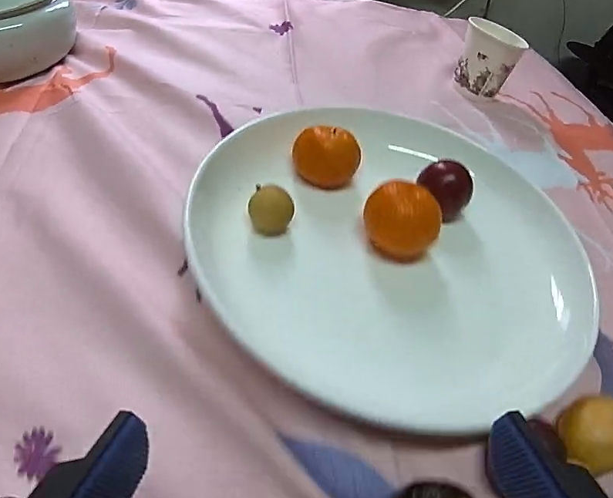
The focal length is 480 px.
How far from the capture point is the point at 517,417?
103 millimetres

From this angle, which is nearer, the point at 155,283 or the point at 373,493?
the point at 373,493

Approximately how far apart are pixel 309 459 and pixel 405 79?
16.50 inches

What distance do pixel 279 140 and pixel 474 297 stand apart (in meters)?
0.17

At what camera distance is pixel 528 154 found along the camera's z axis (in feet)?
1.37

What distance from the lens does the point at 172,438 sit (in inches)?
7.52

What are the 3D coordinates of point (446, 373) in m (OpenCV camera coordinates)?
(0.073, 0.064, 0.233)

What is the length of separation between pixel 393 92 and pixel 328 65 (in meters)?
0.07

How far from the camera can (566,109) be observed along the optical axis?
0.51 metres

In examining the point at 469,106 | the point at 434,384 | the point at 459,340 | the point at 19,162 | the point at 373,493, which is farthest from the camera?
the point at 469,106

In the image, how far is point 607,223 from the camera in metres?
0.36

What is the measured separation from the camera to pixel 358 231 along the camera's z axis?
0.30m

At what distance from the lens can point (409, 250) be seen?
0.27 meters

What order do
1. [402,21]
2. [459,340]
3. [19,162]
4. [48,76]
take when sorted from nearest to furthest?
[459,340] < [19,162] < [48,76] < [402,21]

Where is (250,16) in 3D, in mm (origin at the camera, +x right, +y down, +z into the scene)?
(-71, -291, 539)

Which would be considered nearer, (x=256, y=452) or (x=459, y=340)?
(x=256, y=452)

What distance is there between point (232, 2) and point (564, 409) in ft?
1.93

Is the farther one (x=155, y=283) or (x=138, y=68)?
(x=138, y=68)

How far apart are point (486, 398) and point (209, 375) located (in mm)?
138

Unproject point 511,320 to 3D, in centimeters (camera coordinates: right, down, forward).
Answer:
(12.4, 4.2, 26.5)

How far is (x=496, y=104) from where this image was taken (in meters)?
0.48

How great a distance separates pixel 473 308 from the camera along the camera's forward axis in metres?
0.27

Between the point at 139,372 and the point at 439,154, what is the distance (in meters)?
0.27
